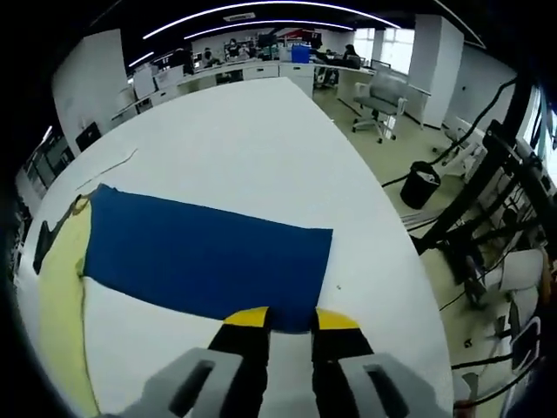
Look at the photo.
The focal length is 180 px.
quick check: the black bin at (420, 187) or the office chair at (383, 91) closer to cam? The black bin.
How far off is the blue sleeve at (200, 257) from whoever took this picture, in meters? 0.154 m.
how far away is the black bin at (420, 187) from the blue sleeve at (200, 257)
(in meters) 1.414 m.
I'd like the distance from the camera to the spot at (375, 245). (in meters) 0.167 m.
